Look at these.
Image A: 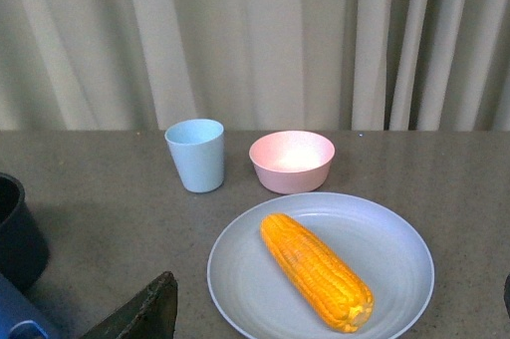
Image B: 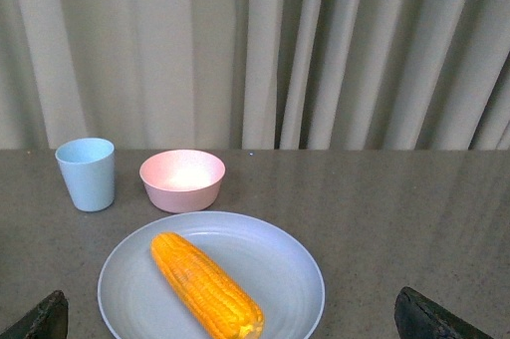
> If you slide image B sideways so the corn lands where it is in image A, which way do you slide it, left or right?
right
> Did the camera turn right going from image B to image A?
no
